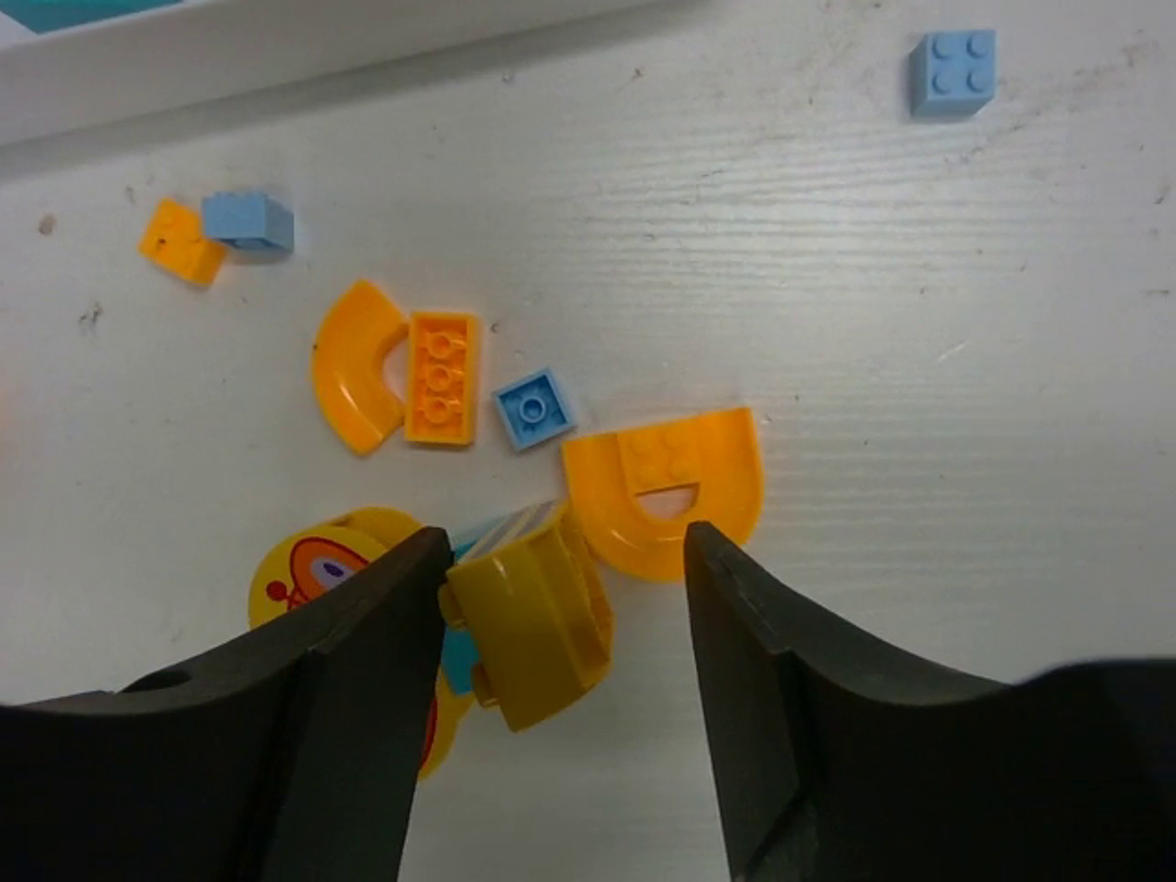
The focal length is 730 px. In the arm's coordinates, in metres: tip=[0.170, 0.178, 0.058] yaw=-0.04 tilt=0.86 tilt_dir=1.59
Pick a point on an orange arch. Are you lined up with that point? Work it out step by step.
Orange arch: at (662, 487)
Spot straight below the gripper: (566, 540)
Error right in the picture: about 0.021 m
Error up in the picture: about 0.008 m
Picture right, in the arm's axes = (cos(yaw), sin(yaw)) = (cos(-0.04), sin(-0.04)) = (0.999, -0.040)
Picture up, in the arm's axes = (-sin(yaw), cos(yaw)) = (0.040, 0.999)
Move = error right * picture right + error up * picture up = 0.021 * (0.999, -0.040) + 0.008 * (0.040, 0.999) = (0.021, 0.007) m
New position = tip + move = (0.170, 0.178) + (0.021, 0.007) = (0.191, 0.185) m
Length of the move = sqrt(0.021^2 + 0.007^2) = 0.022 m
Lined up (within 0.02 m)? 0.022 >= 0.02, so no
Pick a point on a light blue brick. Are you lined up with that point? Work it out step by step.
Light blue brick: at (247, 221)
Spot straight below the gripper: (566, 540)
Error right in the picture: about -0.079 m
Error up in the picture: about 0.074 m
Picture right, in the arm's axes = (cos(yaw), sin(yaw)) = (cos(-0.04), sin(-0.04)) = (0.999, -0.040)
Picture up, in the arm's axes = (-sin(yaw), cos(yaw)) = (0.040, 0.999)
Move = error right * picture right + error up * picture up = -0.079 * (0.999, -0.040) + 0.074 * (0.040, 0.999) = (-0.076, 0.077) m
New position = tip + move = (0.170, 0.178) + (-0.076, 0.077) = (0.094, 0.255) m
Length of the move = sqrt((-0.076)^2 + 0.077^2) = 0.108 m
Lined up (within 0.02 m)? 0.108 >= 0.02, so no
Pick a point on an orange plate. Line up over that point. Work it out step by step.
Orange plate: at (441, 377)
Spot straight below the gripper: (566, 540)
Error right in the picture: about -0.034 m
Error up in the picture: about 0.036 m
Picture right, in the arm's axes = (cos(yaw), sin(yaw)) = (cos(-0.04), sin(-0.04)) = (0.999, -0.040)
Picture up, in the arm's axes = (-sin(yaw), cos(yaw)) = (0.040, 0.999)
Move = error right * picture right + error up * picture up = -0.034 * (0.999, -0.040) + 0.036 * (0.040, 0.999) = (-0.033, 0.037) m
New position = tip + move = (0.170, 0.178) + (-0.033, 0.037) = (0.137, 0.215) m
Length of the move = sqrt((-0.033)^2 + 0.037^2) = 0.050 m
Lined up before moving (within 0.02 m)? 0.050 >= 0.02, so no
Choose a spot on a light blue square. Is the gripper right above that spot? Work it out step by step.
Light blue square: at (956, 74)
Spot straight below the gripper: (566, 540)
Error right in the picture: about 0.092 m
Error up in the picture: about 0.106 m
Picture right, in the arm's axes = (cos(yaw), sin(yaw)) = (cos(-0.04), sin(-0.04)) = (0.999, -0.040)
Picture up, in the arm's axes = (-sin(yaw), cos(yaw)) = (0.040, 0.999)
Move = error right * picture right + error up * picture up = 0.092 * (0.999, -0.040) + 0.106 * (0.040, 0.999) = (0.096, 0.102) m
New position = tip + move = (0.170, 0.178) + (0.096, 0.102) = (0.266, 0.280) m
Length of the move = sqrt(0.096^2 + 0.102^2) = 0.140 m
Lined up (within 0.02 m)? 0.140 >= 0.02, so no
